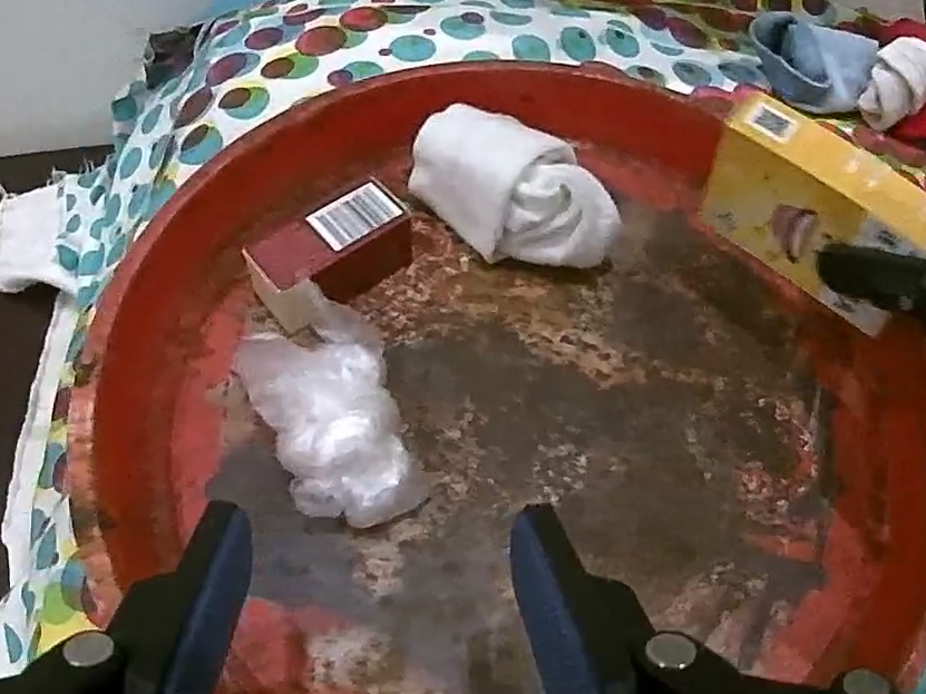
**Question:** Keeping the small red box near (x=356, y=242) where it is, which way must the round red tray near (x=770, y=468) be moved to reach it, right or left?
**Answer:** left

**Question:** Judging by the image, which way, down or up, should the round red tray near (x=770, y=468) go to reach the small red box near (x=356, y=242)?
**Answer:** up

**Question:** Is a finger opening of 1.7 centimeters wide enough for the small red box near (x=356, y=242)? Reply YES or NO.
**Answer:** NO

